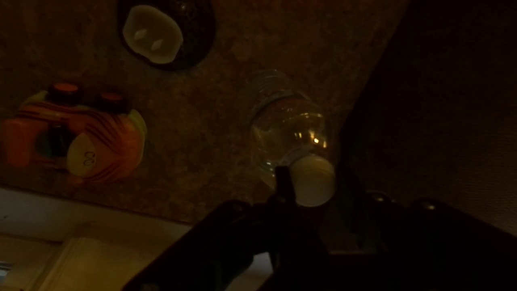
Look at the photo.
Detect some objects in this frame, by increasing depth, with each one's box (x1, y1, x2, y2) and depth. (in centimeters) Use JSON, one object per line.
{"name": "clear plastic bottle", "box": [246, 70, 335, 207], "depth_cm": 19.1}
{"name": "orange toy car", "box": [2, 84, 147, 182], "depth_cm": 28.9}

